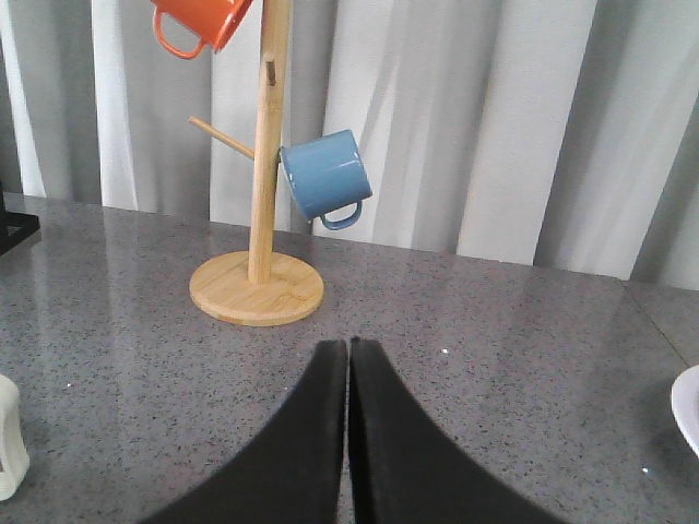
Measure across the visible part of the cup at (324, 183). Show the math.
Real size ≈ 6.6 cm
Opposite edges: (293, 194), (364, 170)
Apparent size = √((364 − 293)² + (194 − 170)²) = 75 px
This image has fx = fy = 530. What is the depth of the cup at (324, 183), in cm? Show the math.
Distance = focal length × real size / apparent size = 530 × 6.6 / 75 = 46.6 cm
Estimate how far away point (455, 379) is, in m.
0.452
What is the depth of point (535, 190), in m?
0.629
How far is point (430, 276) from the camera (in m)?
0.616
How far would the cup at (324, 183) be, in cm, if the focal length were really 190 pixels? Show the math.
Distance = focal length × real size / apparent size = 190 × 6.6 / 75 = 16.7 cm
